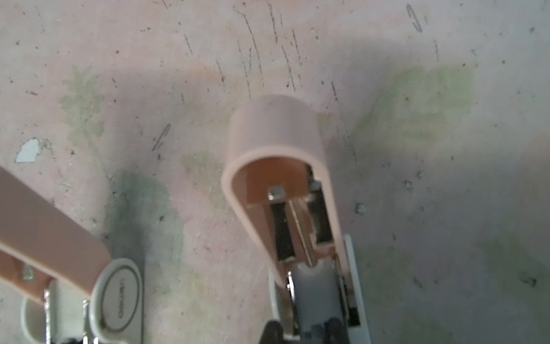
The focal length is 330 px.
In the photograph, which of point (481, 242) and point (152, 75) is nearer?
point (481, 242)

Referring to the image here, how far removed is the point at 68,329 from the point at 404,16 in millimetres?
165

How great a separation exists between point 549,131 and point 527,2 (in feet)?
0.159

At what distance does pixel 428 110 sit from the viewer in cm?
12.4

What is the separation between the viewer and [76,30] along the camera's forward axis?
0.523 ft

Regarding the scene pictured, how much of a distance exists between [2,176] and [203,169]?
6.4 centimetres

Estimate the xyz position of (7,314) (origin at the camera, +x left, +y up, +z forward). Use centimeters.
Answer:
(10.9, -5.4, 15.1)

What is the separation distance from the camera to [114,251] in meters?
0.144

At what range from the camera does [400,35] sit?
0.421 feet

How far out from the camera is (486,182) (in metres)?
0.117

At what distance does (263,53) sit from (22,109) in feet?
0.375

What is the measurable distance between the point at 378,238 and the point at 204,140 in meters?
0.078

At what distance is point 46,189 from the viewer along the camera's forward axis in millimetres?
153

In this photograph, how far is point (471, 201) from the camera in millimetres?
118

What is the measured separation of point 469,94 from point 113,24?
0.157 m

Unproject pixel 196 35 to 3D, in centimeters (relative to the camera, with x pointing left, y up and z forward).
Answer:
(3.4, 5.6, 14.7)

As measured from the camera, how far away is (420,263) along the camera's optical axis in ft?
0.391

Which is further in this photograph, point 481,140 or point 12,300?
point 12,300

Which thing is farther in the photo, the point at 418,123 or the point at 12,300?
the point at 12,300

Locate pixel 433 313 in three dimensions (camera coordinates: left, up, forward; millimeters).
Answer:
(-56, -46, 117)

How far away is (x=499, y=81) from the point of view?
11.9 centimetres
